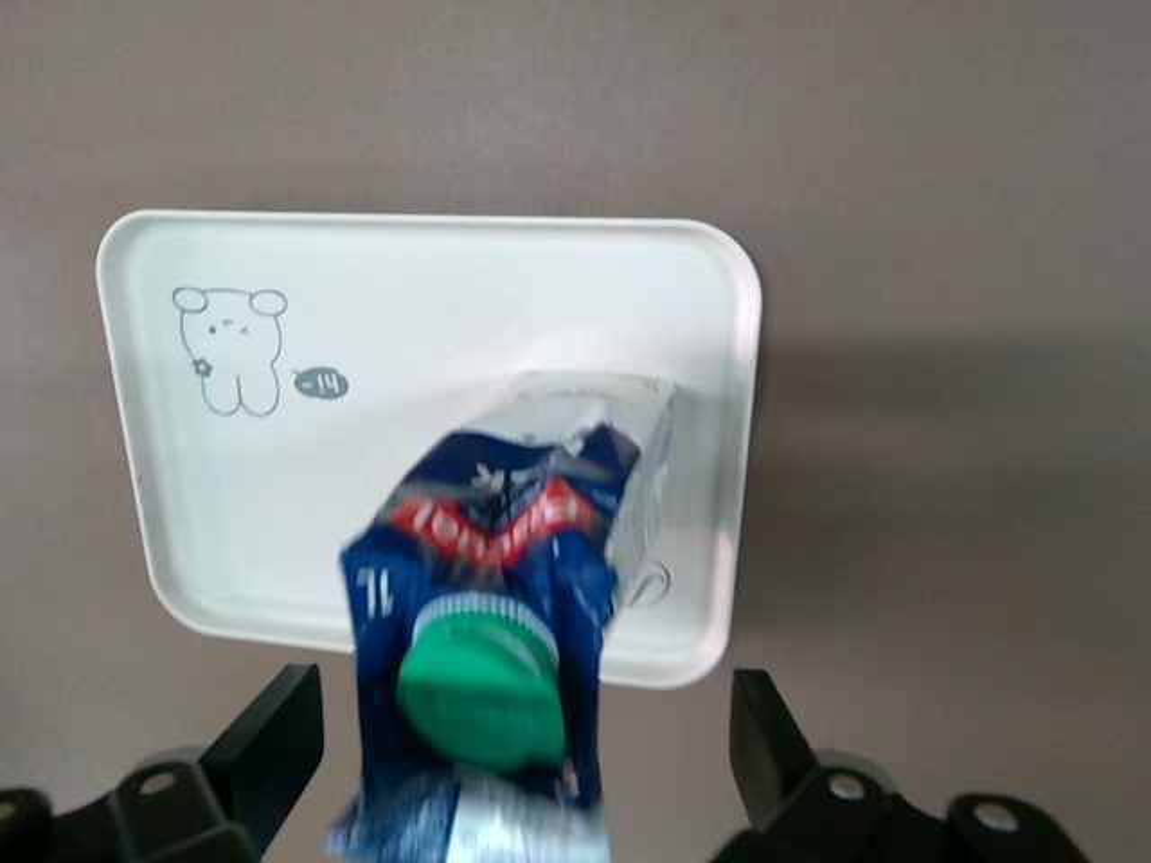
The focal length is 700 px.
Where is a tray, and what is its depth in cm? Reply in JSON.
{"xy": [373, 328], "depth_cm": 32.5}
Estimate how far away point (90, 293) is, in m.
0.345
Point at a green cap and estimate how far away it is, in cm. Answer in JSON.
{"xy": [477, 693], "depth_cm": 13.3}
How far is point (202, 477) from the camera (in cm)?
36.4
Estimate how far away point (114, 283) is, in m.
0.335
